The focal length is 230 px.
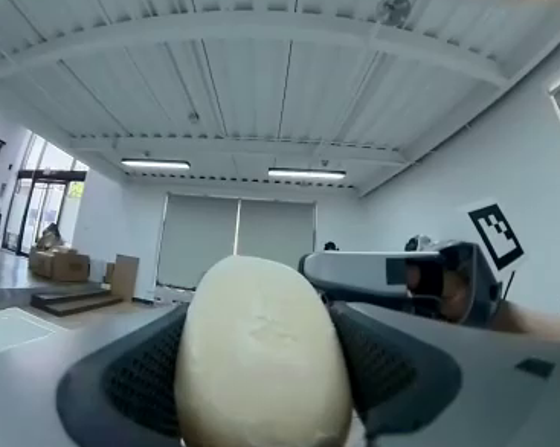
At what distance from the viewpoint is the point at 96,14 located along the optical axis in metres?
0.995

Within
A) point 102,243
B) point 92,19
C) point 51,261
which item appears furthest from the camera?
point 102,243

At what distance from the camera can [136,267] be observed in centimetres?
437.4

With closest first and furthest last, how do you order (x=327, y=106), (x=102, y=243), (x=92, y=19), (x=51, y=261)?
1. (x=92, y=19)
2. (x=327, y=106)
3. (x=51, y=261)
4. (x=102, y=243)

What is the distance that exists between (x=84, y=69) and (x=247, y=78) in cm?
173.1

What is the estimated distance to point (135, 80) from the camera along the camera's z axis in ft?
5.934

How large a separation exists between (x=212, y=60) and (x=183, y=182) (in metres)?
3.577

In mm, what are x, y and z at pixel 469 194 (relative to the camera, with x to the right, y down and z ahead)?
(2193, -275, 2287)

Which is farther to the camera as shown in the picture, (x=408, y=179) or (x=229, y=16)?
(x=408, y=179)

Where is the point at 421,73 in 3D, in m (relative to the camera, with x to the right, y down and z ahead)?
(1.352, -1.330, 1.707)

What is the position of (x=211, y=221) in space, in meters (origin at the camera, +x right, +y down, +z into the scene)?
(-1.499, -0.017, 4.903)

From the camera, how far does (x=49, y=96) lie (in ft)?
5.867

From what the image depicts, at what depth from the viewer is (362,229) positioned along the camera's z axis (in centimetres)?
500.5

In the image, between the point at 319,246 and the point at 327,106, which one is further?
the point at 319,246

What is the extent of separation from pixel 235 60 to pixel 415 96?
1.863 m

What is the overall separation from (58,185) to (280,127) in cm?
606.1

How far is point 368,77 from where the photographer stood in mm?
1842

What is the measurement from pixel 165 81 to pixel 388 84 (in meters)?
2.237

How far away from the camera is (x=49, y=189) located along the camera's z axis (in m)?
4.386

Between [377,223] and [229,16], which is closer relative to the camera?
[229,16]

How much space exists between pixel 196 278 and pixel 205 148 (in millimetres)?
2889

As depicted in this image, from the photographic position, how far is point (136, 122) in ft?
8.501

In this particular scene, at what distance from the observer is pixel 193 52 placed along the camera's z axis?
5.123 feet
